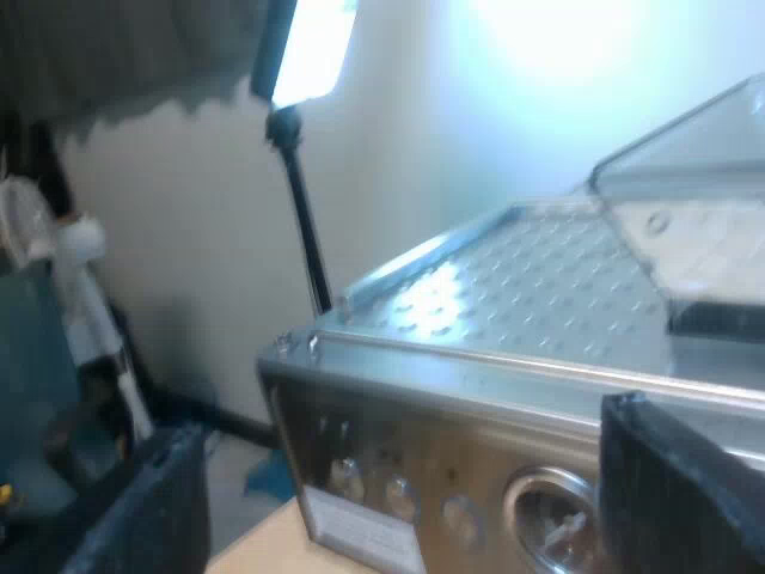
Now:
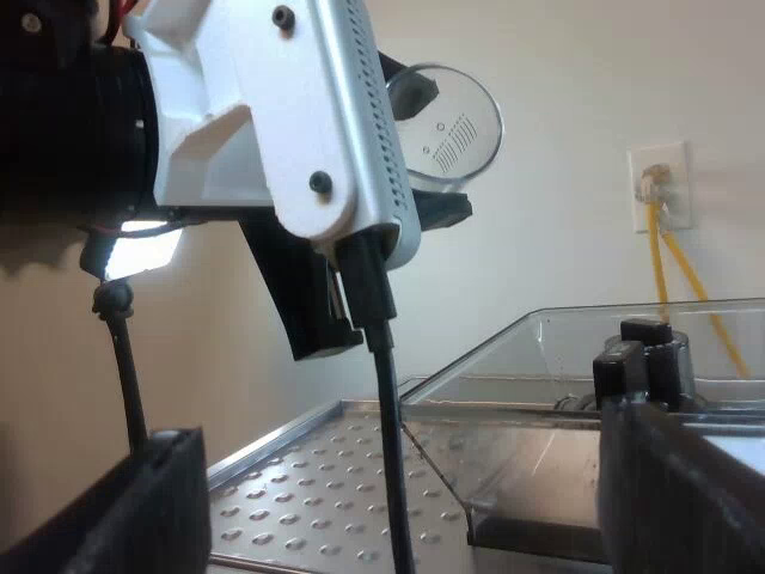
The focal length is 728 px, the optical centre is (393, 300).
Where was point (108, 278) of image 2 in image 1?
[276, 104]
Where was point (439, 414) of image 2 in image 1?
[638, 184]
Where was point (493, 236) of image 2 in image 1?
[684, 29]
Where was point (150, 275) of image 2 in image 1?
[315, 101]
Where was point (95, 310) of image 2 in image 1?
[268, 136]
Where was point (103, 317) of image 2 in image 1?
[276, 143]
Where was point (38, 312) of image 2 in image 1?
[217, 150]
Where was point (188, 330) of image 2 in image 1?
[354, 160]
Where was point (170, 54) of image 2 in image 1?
out of view
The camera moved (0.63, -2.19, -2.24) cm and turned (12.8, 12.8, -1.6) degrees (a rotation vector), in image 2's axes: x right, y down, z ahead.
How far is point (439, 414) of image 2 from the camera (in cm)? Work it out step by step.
Match in image 1: (638, 184)
Lens distortion: small
Without the rotation = (638, 184) rotated by (-12.8, -12.8, 1.6) degrees = (466, 354)
Shift in y = 354 − 414 = -60 px
Pixels from centre = 354 − 300 = 54 px
Depth = (focal length × move down − pixels from centre × move ahead) ÷ shift = (728 × (-2.19) − 54 × (-2.24)) ÷ (-60) = (-1594.32 − (-120.96)) ÷ (-60) = -1473.36 ÷ (-60) = 24.6 cm
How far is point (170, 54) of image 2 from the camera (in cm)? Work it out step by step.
Match in image 1: out of view, so can't triangulate
Depth ≈ 22.1 cm
